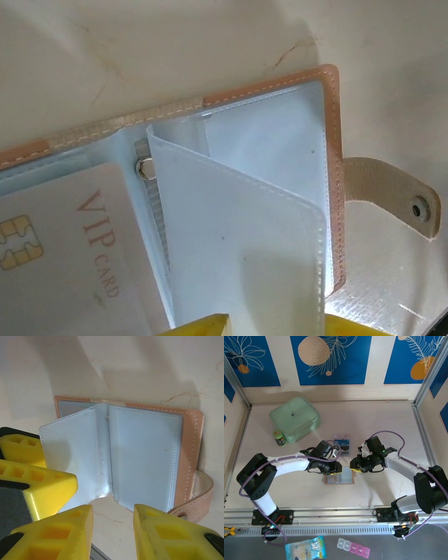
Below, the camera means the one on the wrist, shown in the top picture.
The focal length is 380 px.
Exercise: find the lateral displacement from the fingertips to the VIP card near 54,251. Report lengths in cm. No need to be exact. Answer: From here, 5 cm left.
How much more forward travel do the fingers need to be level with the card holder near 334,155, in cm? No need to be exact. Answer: About 8 cm.
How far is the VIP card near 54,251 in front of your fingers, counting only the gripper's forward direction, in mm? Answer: 5 mm ahead.
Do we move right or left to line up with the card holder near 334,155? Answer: Right, as far as I can tell.
